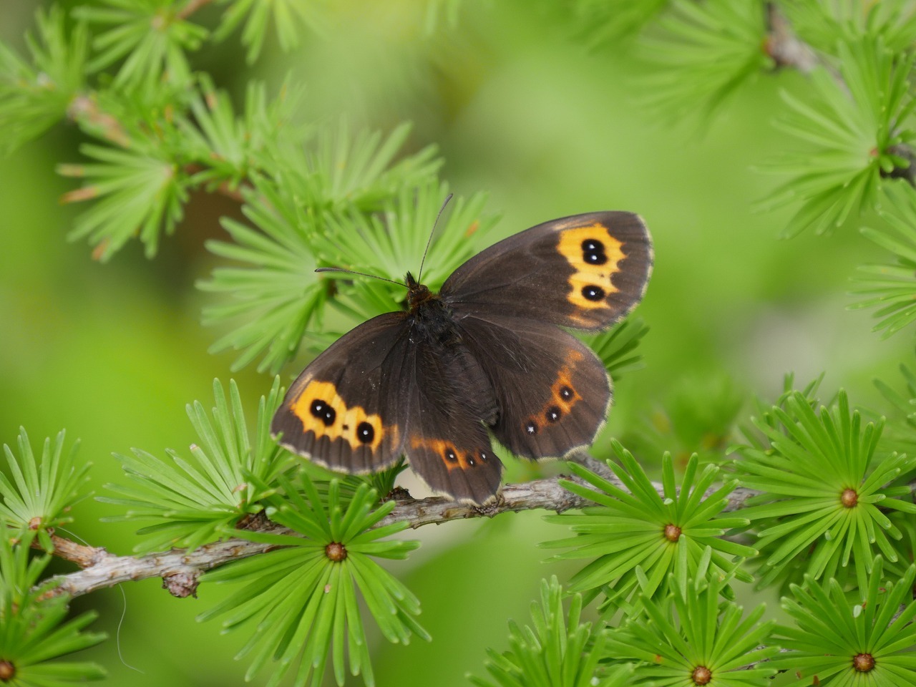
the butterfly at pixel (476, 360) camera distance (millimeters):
120
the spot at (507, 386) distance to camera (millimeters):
119
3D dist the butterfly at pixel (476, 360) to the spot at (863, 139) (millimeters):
48
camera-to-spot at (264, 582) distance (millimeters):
91
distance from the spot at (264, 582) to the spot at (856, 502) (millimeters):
52
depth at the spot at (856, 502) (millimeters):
94
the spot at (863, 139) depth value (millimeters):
112
